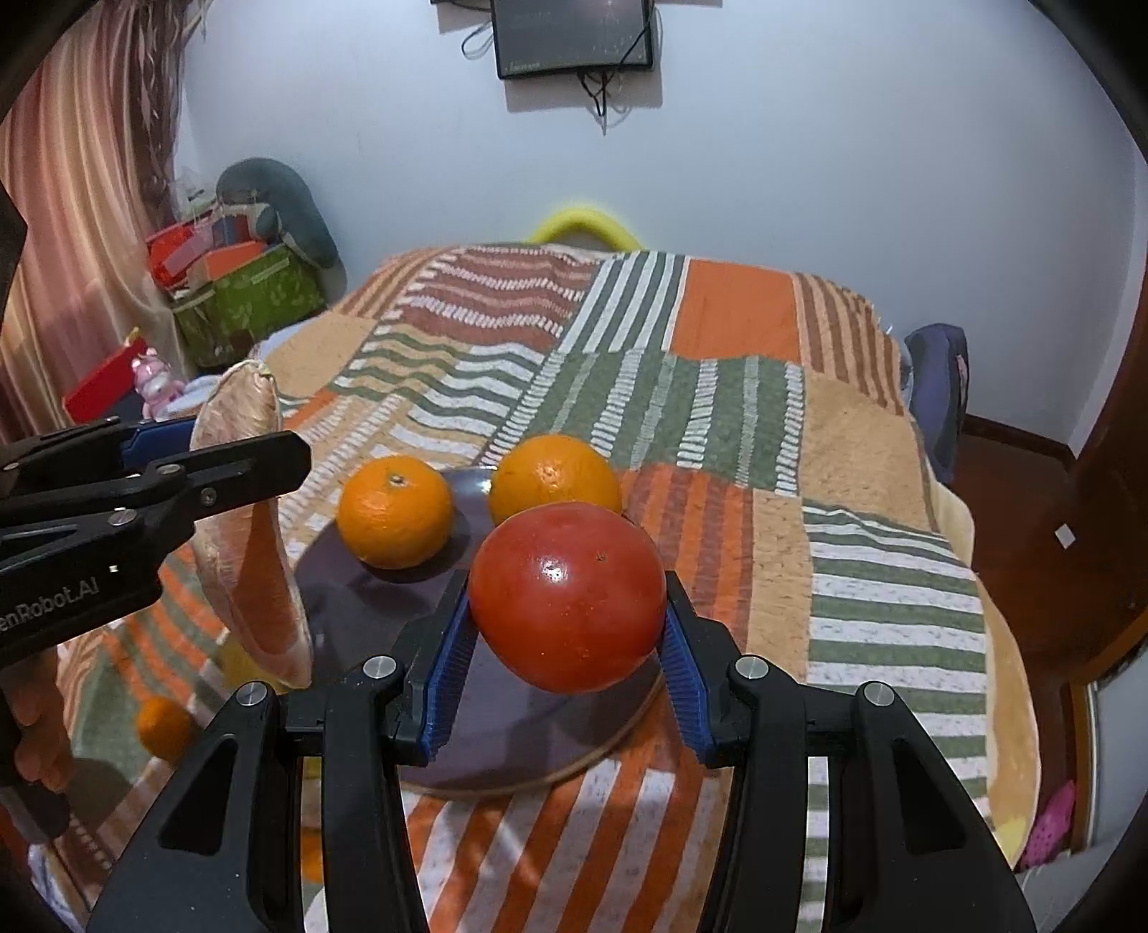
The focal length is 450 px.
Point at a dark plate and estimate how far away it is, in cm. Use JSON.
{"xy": [516, 733], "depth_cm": 15.9}
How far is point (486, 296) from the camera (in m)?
0.45
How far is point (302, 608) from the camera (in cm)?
12.4
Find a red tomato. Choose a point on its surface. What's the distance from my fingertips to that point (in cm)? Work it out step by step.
Where the fingertips would meet: at (564, 598), depth ≈ 12.9 cm
Red tomato: at (567, 584), depth ≈ 8.8 cm
Forward = object depth − fingertip depth = 8.8 − 12.9 = -4.1 cm
Right of the fingertips ≈ 0.0 cm
Down from the fingertips ≈ -1.5 cm
Total distance = √(forward² + right² + down²) = √((-4.1)² + 0.0² + (-1.5)²) = 4.4 cm
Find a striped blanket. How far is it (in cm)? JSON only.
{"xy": [739, 396], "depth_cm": 29.9}
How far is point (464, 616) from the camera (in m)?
0.10
